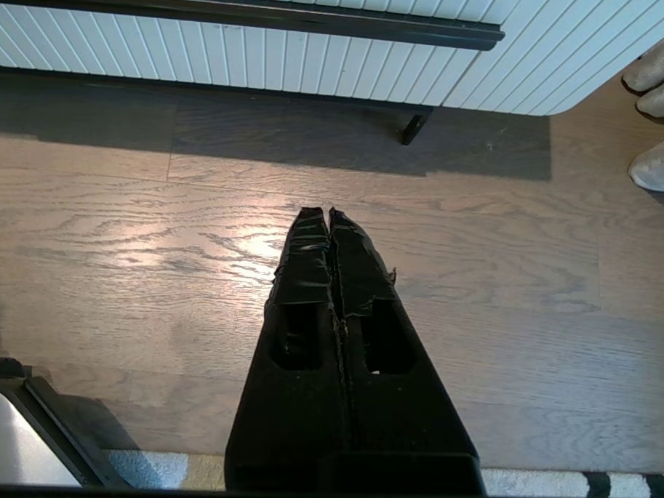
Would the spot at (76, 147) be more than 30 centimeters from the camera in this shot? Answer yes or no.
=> Yes.
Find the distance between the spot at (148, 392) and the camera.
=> 57.3 centimeters.
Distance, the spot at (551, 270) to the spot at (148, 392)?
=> 56.3 centimeters.
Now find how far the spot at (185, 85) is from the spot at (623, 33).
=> 51.5 centimeters.
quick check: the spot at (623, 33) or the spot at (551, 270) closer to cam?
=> The spot at (623, 33).
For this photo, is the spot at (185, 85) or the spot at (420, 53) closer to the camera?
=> The spot at (420, 53).
